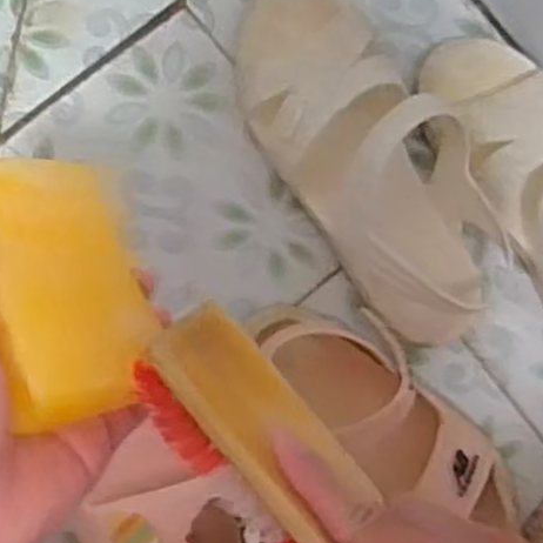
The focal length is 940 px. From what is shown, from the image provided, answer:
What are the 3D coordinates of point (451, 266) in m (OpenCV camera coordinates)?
(0.110, -0.003, 0.569)

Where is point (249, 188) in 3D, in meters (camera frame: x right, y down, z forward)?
(-0.014, -0.052, 0.594)

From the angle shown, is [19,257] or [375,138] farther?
[375,138]

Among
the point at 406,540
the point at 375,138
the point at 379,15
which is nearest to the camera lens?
the point at 406,540

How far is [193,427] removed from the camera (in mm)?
343

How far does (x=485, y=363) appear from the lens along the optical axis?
1.978ft

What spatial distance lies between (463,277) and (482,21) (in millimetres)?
178

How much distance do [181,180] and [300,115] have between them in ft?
0.288

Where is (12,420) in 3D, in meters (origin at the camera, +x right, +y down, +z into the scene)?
(-0.090, 0.052, 0.328)

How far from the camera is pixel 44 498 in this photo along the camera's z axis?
330 millimetres

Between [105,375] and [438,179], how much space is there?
298mm

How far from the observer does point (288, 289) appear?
59.0 cm

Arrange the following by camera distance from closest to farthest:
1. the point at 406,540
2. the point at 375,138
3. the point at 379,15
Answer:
the point at 406,540, the point at 375,138, the point at 379,15

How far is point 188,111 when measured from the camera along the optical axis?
594mm

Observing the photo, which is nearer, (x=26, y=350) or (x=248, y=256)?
(x=26, y=350)

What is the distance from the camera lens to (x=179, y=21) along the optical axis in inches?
23.73

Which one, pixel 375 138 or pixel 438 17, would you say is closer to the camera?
pixel 375 138

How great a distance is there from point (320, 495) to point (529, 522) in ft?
0.995

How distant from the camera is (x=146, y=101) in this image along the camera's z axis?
59.2 cm

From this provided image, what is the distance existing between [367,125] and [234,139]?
94 mm

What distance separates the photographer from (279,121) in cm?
56.4

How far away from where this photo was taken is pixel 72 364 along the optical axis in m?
0.340

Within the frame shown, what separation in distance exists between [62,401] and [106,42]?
326 mm
